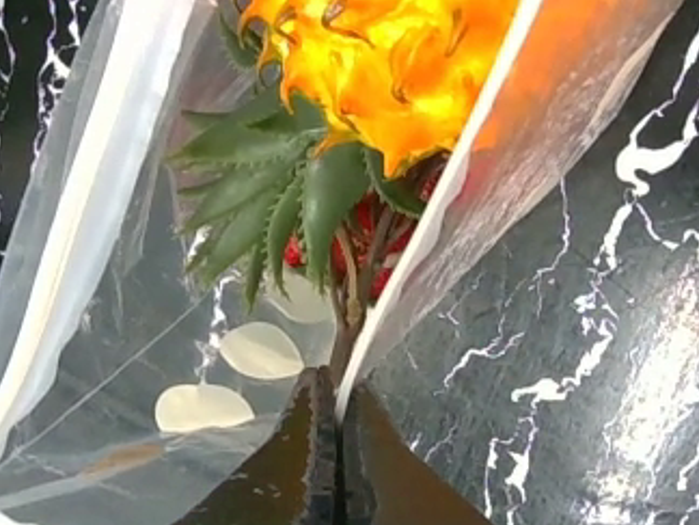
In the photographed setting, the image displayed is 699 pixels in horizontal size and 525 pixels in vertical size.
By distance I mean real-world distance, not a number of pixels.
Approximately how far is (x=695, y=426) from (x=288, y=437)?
265 millimetres

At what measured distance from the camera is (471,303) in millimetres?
359

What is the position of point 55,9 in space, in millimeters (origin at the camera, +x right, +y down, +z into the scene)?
(-148, -127, 425)

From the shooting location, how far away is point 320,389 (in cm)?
13.4

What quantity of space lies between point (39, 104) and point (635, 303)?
1.019 ft

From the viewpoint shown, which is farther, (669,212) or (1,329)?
(1,329)

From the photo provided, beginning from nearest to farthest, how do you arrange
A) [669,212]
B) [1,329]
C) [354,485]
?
[354,485] < [669,212] < [1,329]

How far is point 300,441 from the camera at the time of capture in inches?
4.27

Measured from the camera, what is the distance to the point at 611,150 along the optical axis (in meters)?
0.324

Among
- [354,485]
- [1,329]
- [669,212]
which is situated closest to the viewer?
[354,485]

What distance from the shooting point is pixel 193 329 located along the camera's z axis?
1.383 feet

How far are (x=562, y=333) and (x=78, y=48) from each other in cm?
27.1

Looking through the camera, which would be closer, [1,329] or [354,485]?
[354,485]

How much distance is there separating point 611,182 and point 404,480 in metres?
0.256

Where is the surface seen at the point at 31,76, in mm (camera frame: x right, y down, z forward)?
(-165, -96, 439)

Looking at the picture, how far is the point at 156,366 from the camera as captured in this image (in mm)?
433

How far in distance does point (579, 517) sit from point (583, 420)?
0.044 metres

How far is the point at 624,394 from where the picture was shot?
338mm

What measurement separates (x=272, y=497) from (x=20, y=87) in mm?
407

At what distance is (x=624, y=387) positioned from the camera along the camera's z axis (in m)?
0.338

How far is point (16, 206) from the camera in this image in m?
0.461

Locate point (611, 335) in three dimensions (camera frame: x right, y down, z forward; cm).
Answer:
(10.5, 2.9, 33.7)
